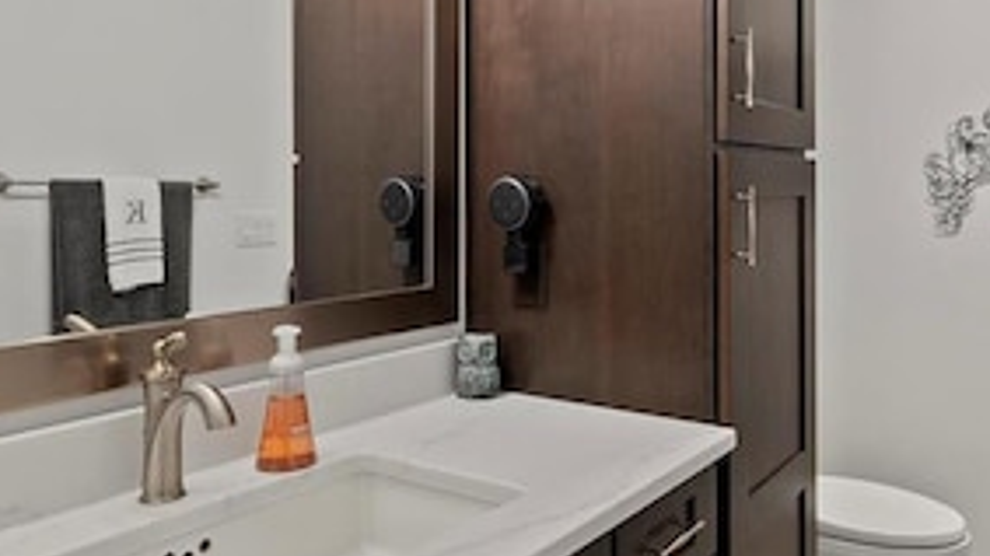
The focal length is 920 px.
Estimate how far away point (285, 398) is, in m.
1.28
